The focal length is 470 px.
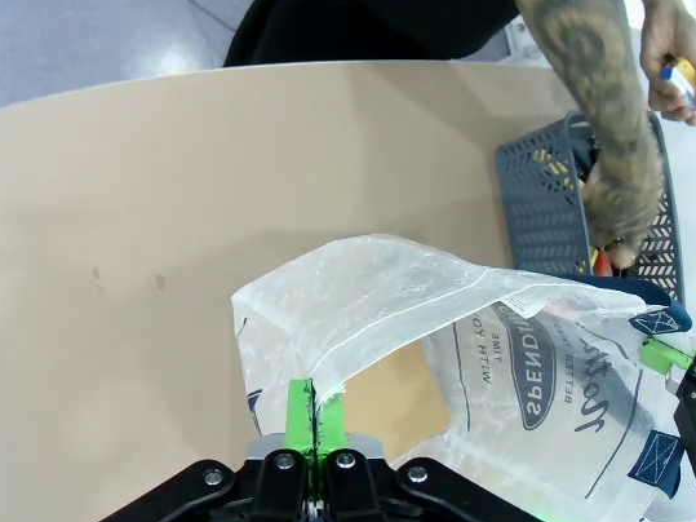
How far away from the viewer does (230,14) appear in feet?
4.263

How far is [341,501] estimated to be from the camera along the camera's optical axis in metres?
0.089

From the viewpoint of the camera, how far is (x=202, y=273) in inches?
16.11

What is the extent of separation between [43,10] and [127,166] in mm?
1196

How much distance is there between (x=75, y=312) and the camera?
359mm

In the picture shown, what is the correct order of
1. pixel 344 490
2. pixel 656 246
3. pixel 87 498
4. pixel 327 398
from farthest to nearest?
pixel 656 246, pixel 87 498, pixel 327 398, pixel 344 490

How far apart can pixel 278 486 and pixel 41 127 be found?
15.60 inches

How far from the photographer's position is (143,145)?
388 millimetres

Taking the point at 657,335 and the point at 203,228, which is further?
the point at 203,228

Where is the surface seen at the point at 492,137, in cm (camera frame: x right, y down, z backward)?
(18.1, -15.4, -55.4)

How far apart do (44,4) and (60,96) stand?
1162 mm

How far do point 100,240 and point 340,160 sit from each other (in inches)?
9.62

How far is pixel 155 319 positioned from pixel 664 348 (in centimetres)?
39.6

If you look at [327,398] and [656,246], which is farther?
[656,246]

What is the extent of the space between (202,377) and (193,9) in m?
1.272

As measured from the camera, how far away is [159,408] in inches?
15.18

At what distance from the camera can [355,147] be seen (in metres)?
0.473

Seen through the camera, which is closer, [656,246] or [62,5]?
[656,246]

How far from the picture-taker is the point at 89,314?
36.4cm

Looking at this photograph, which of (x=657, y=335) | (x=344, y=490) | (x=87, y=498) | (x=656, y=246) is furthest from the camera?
(x=656, y=246)

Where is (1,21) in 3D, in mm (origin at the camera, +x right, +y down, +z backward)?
(-1029, -744, -1004)

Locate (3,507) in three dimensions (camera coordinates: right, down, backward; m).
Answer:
(-0.320, 0.230, -0.309)

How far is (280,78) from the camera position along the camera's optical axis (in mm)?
437
